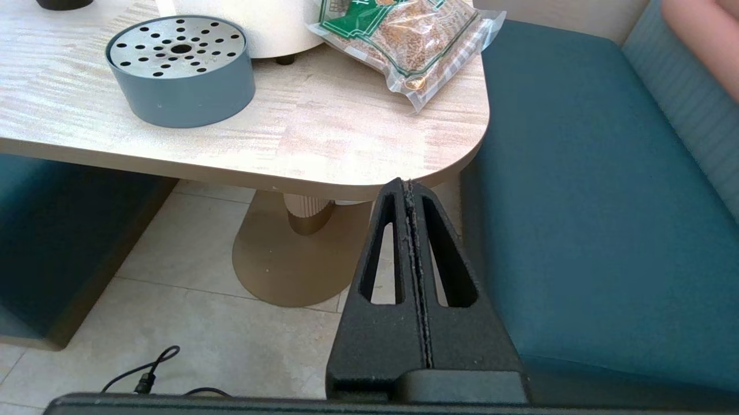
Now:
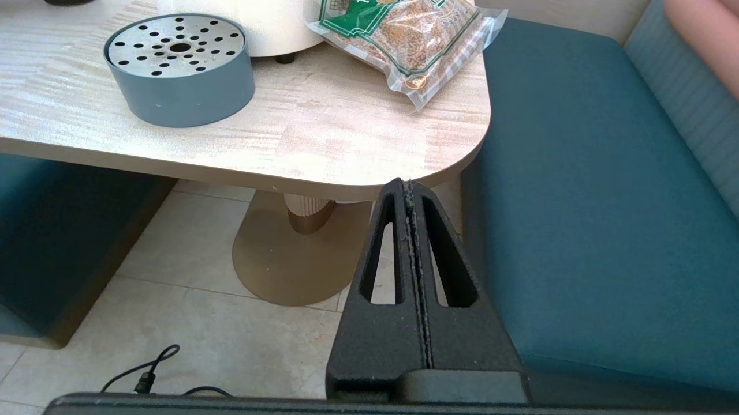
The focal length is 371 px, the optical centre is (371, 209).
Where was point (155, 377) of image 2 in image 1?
[155, 378]
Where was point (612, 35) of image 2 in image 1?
[610, 37]
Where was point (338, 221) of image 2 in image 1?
[337, 222]
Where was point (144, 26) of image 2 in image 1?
[146, 28]
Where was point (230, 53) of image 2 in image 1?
[230, 54]
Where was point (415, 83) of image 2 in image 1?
[415, 84]
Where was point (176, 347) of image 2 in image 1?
[176, 348]
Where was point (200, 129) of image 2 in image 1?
[200, 130]
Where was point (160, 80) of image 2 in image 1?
[161, 81]
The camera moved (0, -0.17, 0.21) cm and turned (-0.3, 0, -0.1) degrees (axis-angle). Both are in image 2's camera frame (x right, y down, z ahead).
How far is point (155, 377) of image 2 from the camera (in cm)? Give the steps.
Same point in image 1: (155, 378)
Lens distortion: small
With the camera's turn undone = (155, 378) rotated by (0.3, 0, 0.1) degrees = (155, 375)
Disparity in y = 375 − 377 = -2 px, too small to triangulate
Estimated depth ≈ 81.7 cm
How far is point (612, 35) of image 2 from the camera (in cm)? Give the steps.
Same point in image 1: (610, 37)
Lens distortion: small
With the camera's turn undone = (610, 37) rotated by (0.3, 0, 0.1) degrees = (611, 35)
Disparity in x = 611 − 612 = -1 px, too small to triangulate
Estimated depth ≈ 128.6 cm
